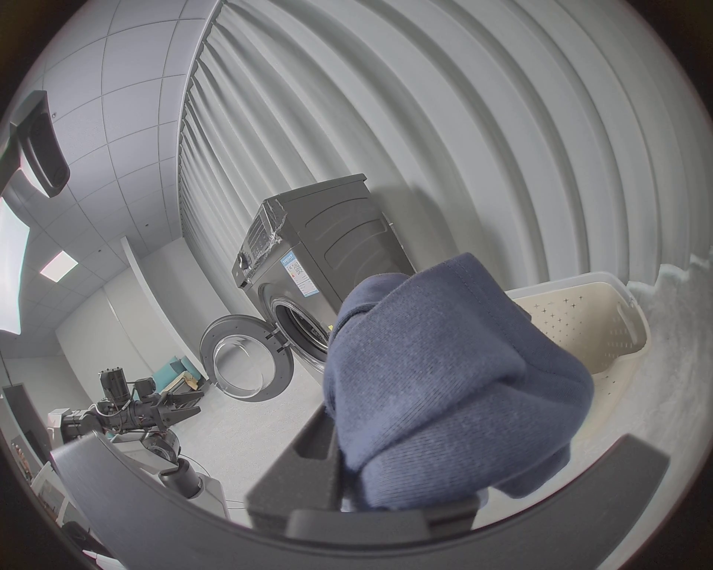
Prompt: Distance, pixel (284, 170) to pixel (445, 189)? I need it in cm. Reply in plain English.
Response: The straight-line distance between pixel (284, 170) and pixel (445, 189) is 83.5 cm.

Prompt: Please estimate how far pixel (313, 109) lies from pixel (232, 439). I need it in cm. Reply in plain English.
Response: Going straight from pixel (313, 109) to pixel (232, 439) covers 205.1 cm.

Prompt: Tell me the distance from the viewpoint to pixel (337, 136). I need it in cm. Reply in plain English.
Response: The distance from the camera to pixel (337, 136) is 68.0 cm.

Prompt: If I'm looking through this camera, how far away is pixel (284, 170)? I need it in cm. Reply in plain English.
Response: Relative to the camera, pixel (284, 170) sits at a depth of 93.2 cm.

Prompt: Give me the depth of pixel (232, 439). I need it in cm. Reply in plain English.
Response: Pixel (232, 439) is at a depth of 99.2 cm.

Prompt: Checking: how far is pixel (372, 206) from pixel (337, 136)? I need it in cm. Reply in plain English.
Response: A string stretched from pixel (372, 206) to pixel (337, 136) would measure 38.6 cm.

Prompt: checking depth order, pixel (395, 185) or pixel (445, 189) nearer the camera? Reply in plain English.
Response: Out of pixel (395, 185) and pixel (445, 189), closest to the camera is pixel (445, 189).

Prompt: What's the distance to pixel (313, 109) from the camera position? I need it in cm. Reply in plain English.
Response: The distance between the camera and pixel (313, 109) comes out to 66.3 cm.

